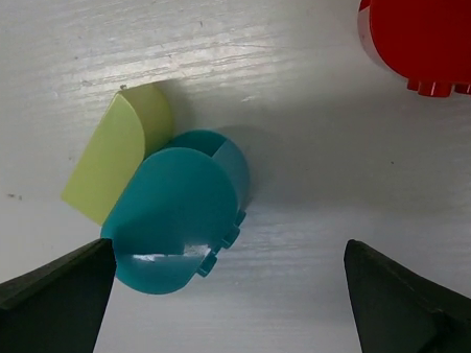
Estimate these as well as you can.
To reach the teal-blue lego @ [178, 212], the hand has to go left.
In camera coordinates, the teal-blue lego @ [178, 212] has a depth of 14.3 centimetres.
